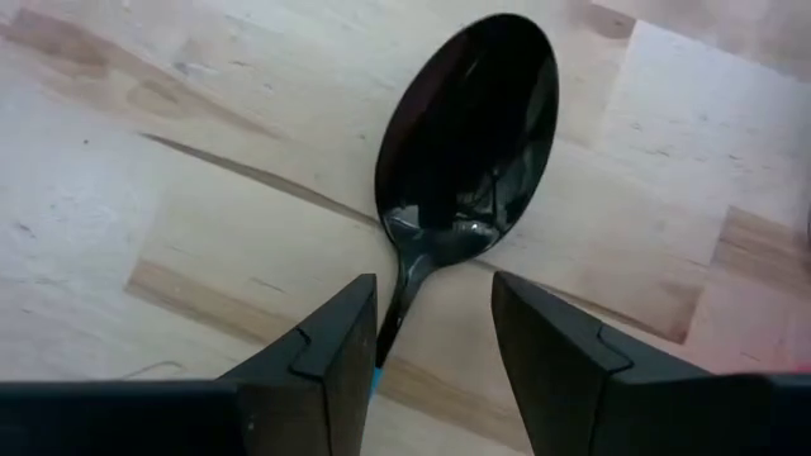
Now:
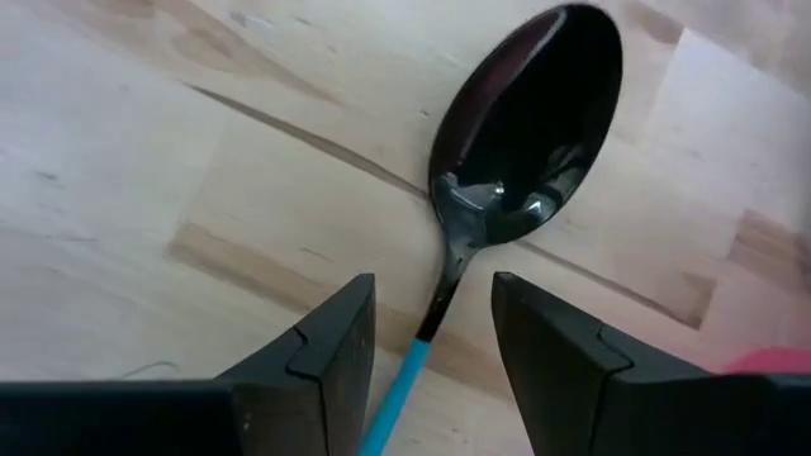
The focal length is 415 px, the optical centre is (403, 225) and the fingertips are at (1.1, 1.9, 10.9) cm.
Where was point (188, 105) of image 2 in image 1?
[140, 153]
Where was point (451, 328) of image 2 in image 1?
[401, 353]
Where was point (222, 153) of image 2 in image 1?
[172, 194]
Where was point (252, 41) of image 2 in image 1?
[195, 87]
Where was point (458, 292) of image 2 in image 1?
[409, 315]
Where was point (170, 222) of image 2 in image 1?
[128, 262]
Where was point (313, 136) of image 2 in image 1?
[254, 169]
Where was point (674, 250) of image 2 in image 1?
[647, 257]
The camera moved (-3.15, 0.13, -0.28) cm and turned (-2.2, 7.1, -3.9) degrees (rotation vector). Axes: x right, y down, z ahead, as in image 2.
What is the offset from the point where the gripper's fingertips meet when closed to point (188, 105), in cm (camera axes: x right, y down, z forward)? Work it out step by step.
Match in image 1: (140, 153)
Lens distortion: small
Without the rotation = (140, 153) rotated by (2.2, -7.1, 3.9) degrees = (65, 107)
Parallax in x = 65 - 188 = -123 px
Pixels from centre = 65 - 403 = -338 px
Depth = (focal length * move right - pixels from centre * move ahead) / parallax = (415 * (-3.15) - (-338) * (-0.28)) / (-123) = (-1307.25 - 94.64) / (-123) = -1401.89 / (-123) = 11.4 cm
Right of the camera = (x - centre x) * depth / focal length = (188 - 403) * 11.4 / 415 = -5.9 cm
Down from the camera = (y - centre y) * depth / focal length = (105 - 225) * 11.4 / 415 = -3.3 cm
Offset = (right, down, depth) - fingertips = (-5.9, -3.3, 11.4) - (1.1, 1.9, 10.9) = (-7.0, -5.2, 0.5) cm
Between the fingers? no
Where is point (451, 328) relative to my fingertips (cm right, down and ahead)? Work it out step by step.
Match in image 1: (401, 353)
Lens distortion: small
Without the rotation = (401, 353) rotated by (2.2, -7.1, 3.9) degrees = (341, 335)
Parallax in x = 341 - 451 = -110 px
Pixels from centre = 341 - 403 = -62 px
Depth = (focal length * move right - pixels from centre * move ahead) / parallax = (415 * (-3.15) - (-62) * (-0.28)) / (-110) = (-1307.25 - 17.36) / (-110) = -1324.61 / (-110) = 12.0 cm
Right of the camera = (x - centre x) * depth / focal length = (451 - 403) * 12.0 / 415 = 1.4 cm
Down from the camera = (y - centre y) * depth / focal length = (328 - 225) * 12.0 / 415 = 3.0 cm
Offset = (right, down, depth) - fingertips = (1.4, 3.0, 12.0) - (1.1, 1.9, 10.9) = (0.3, 1.1, 1.1) cm
Between the fingers? maybe
